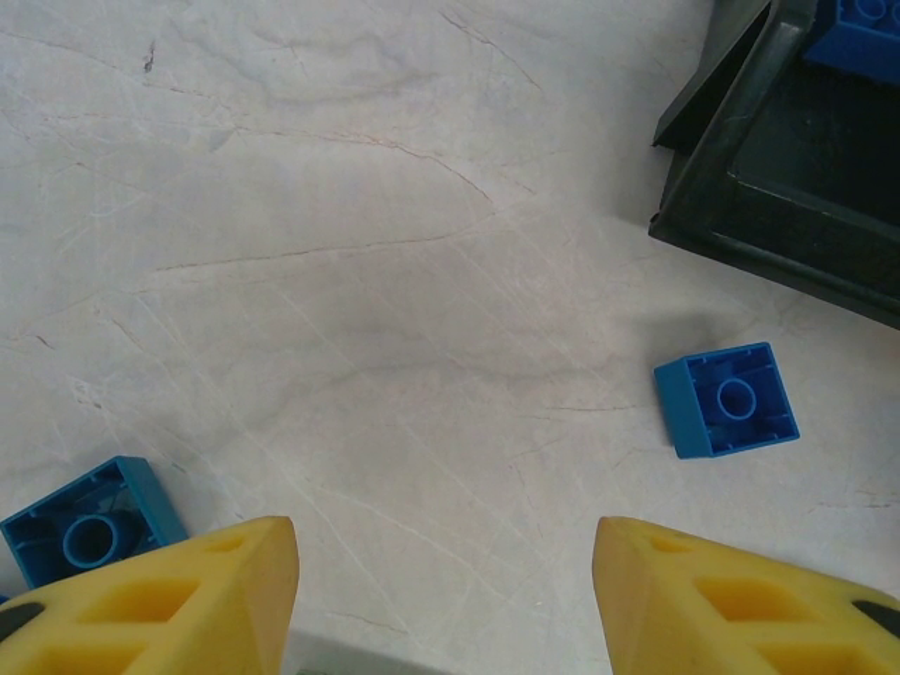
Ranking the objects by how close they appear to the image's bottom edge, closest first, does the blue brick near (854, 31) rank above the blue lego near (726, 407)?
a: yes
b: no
b
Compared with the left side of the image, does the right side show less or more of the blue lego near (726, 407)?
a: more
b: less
a
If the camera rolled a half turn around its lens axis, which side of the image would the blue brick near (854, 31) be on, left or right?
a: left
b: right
a
